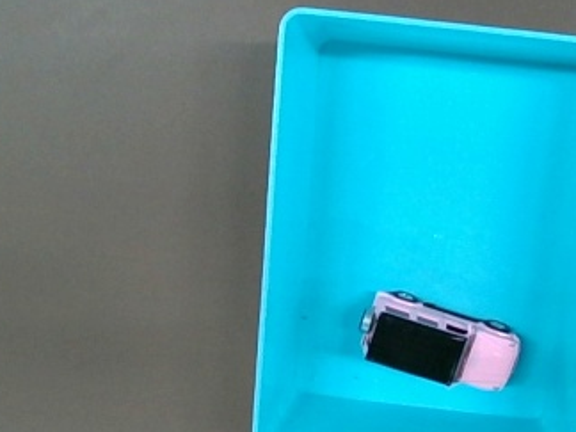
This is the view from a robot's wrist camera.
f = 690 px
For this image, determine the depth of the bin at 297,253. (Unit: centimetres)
54.8cm

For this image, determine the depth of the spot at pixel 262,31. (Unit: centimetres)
55.1cm

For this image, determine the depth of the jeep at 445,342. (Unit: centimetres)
50.6cm

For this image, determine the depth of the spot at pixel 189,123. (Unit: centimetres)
57.5cm

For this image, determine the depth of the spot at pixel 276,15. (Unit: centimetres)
54.7cm

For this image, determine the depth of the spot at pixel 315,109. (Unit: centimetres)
55.0cm

